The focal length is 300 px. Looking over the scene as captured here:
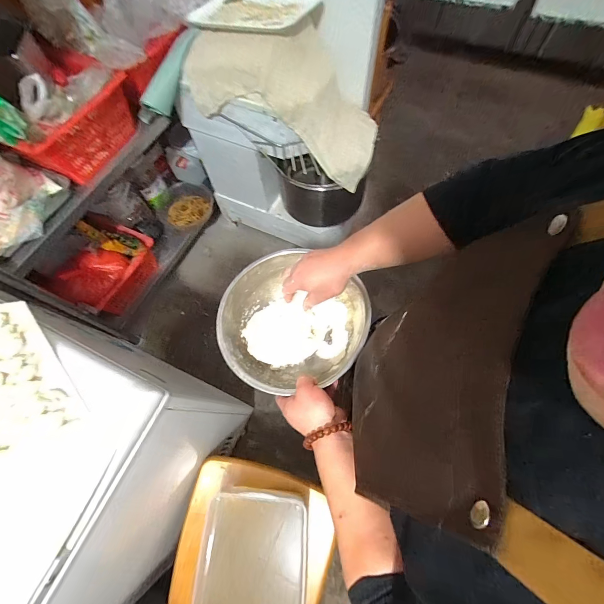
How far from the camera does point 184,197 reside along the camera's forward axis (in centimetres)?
164.6

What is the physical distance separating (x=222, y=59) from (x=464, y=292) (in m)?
1.022

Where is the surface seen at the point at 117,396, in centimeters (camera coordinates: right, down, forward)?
(-31.5, 16.1, 50.5)

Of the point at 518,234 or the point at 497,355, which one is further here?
the point at 518,234

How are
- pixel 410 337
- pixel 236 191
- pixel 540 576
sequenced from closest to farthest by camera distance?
pixel 540 576
pixel 410 337
pixel 236 191

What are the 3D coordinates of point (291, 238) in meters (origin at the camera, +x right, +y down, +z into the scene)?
(-0.059, -0.349, 1.623)

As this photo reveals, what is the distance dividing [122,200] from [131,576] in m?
1.421

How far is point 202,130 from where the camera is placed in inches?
46.71

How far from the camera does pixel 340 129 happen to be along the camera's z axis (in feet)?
3.429

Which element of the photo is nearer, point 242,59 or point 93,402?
point 93,402

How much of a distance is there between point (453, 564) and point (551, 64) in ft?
9.148

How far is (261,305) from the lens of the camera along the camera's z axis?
2.106 ft

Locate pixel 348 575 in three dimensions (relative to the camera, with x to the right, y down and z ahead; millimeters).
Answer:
(51, 300, 324)

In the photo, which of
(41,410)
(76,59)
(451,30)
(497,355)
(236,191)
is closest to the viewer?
(497,355)

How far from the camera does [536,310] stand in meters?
0.193

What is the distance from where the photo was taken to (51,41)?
99.4 centimetres

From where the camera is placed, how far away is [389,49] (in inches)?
57.28

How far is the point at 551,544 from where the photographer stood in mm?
145

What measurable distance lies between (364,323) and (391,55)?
167.2 cm

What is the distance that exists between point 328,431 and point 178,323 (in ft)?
4.688

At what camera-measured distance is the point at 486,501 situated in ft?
0.556

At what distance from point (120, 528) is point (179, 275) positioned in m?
1.161

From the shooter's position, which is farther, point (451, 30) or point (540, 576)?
point (451, 30)
